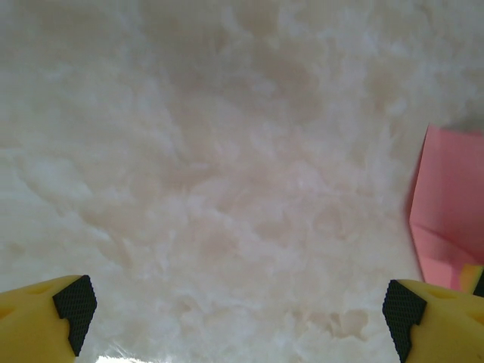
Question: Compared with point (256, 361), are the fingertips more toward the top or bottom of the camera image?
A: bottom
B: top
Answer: B

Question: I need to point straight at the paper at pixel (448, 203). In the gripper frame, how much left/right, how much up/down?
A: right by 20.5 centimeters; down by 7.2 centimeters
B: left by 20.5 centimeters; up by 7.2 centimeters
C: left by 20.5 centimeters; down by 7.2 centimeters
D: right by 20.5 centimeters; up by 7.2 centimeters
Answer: A

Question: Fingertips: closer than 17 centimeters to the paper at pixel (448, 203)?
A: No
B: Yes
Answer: A

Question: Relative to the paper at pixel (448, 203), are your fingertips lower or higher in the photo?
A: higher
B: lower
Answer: B

